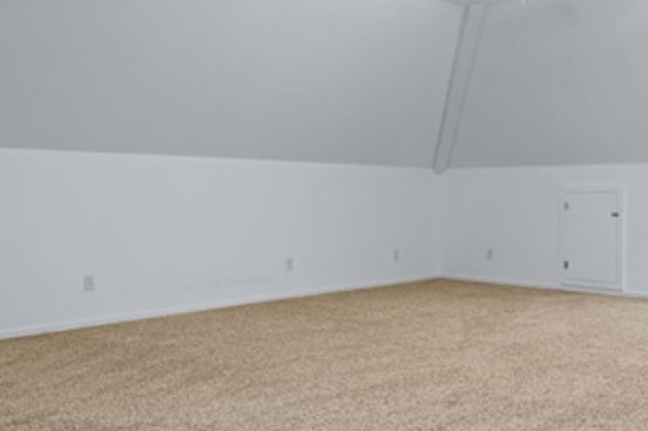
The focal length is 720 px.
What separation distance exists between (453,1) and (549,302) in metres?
2.92

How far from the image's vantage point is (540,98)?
6930 mm

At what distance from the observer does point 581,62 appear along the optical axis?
6.34 meters

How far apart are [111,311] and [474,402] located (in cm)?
342

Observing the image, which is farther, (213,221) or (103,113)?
(213,221)

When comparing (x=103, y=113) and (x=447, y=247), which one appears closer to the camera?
(x=103, y=113)

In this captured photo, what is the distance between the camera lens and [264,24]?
5.47 metres

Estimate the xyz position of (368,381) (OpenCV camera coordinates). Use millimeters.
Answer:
(253, 915, 3990)

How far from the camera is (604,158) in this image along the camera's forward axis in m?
7.14

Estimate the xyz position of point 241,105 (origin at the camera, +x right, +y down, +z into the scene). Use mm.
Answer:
(-687, -935, 6124)

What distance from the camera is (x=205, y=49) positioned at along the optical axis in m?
5.45

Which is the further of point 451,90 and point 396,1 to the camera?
point 451,90

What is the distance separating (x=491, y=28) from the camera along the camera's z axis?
6.50 m

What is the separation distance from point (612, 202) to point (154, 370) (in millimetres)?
4948

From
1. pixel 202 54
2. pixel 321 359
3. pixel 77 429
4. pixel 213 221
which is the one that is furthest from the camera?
pixel 213 221

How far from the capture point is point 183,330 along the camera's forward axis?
5.52 metres

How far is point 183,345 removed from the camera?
500 centimetres

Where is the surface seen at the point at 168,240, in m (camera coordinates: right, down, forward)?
(-1.30, 0.21, 6.25)

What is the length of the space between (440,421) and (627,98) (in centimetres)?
439

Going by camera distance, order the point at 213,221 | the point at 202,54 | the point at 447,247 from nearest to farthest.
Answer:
1. the point at 202,54
2. the point at 213,221
3. the point at 447,247

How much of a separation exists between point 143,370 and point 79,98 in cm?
213

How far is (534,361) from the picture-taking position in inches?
170

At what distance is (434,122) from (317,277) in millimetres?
2119
